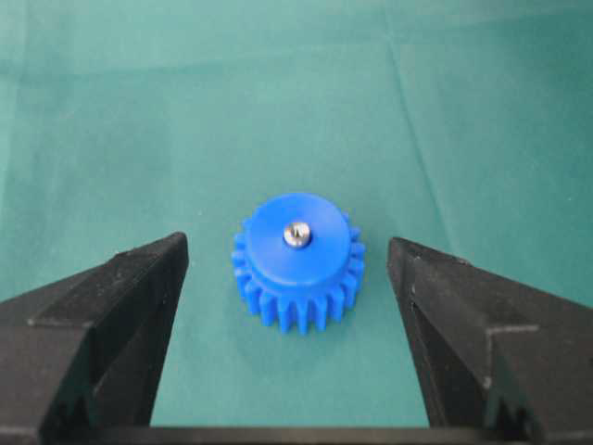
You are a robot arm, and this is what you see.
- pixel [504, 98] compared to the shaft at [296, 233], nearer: the shaft at [296, 233]
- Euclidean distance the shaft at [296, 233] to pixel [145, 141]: 135 mm
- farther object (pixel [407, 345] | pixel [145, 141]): pixel [145, 141]
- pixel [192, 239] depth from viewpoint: 330 mm
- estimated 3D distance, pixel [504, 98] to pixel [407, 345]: 175 mm
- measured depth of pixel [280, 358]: 297 mm
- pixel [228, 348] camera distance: 300 mm
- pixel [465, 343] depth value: 112 mm
